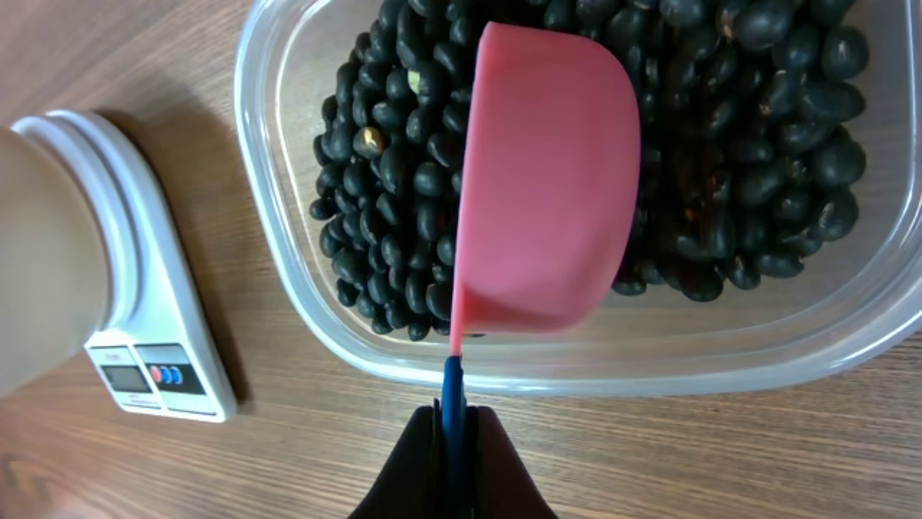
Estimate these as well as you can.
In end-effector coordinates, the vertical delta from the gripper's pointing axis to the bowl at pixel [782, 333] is 22 mm up.
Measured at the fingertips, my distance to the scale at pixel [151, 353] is 305 mm.
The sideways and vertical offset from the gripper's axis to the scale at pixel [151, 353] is 209 mm left and 119 mm down.
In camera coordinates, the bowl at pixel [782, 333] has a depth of 88 mm.
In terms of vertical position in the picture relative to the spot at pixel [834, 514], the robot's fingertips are further up.
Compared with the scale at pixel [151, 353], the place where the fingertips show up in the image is lower.
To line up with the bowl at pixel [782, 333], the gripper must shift right.
